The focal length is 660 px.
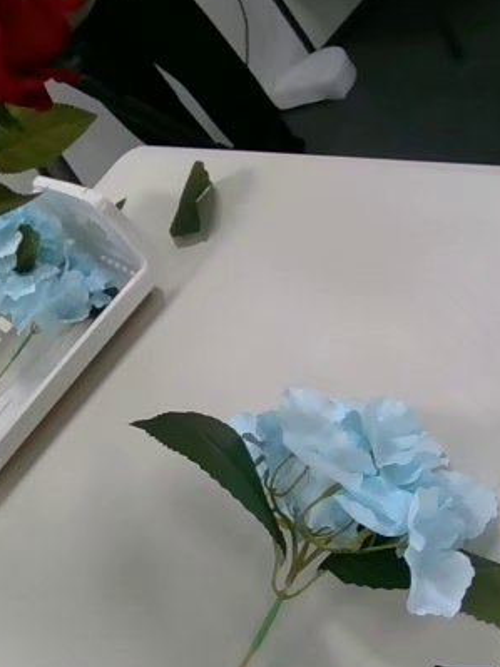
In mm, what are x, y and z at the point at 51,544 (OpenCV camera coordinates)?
(-172, 183, 549)

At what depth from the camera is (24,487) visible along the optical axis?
0.633m

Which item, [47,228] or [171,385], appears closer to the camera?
[171,385]

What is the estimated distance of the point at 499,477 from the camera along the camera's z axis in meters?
0.348

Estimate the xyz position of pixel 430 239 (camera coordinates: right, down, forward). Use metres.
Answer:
(0.130, -0.067, 0.496)

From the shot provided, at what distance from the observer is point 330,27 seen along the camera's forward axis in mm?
2623

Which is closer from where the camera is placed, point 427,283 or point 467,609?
point 467,609

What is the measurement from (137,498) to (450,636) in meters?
0.275

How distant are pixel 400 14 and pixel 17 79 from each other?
8.078ft

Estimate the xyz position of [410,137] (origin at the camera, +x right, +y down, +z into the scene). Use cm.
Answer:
(45.2, -55.4, 194.5)

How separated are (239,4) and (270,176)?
1.974m

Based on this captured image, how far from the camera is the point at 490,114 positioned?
5.848ft

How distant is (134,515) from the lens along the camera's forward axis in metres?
0.506

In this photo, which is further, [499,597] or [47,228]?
[47,228]

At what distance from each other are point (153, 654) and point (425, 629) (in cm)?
18.2

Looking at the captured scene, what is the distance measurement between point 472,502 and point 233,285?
1.107 ft

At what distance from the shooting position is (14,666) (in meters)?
0.479

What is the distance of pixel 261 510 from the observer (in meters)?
0.328

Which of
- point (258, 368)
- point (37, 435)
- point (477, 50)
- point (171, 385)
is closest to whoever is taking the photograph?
point (258, 368)

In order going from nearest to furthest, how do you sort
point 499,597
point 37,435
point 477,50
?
point 499,597 < point 37,435 < point 477,50

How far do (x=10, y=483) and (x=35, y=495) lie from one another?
6.0cm

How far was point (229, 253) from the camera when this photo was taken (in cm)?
66.8

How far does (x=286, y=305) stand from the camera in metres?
0.553
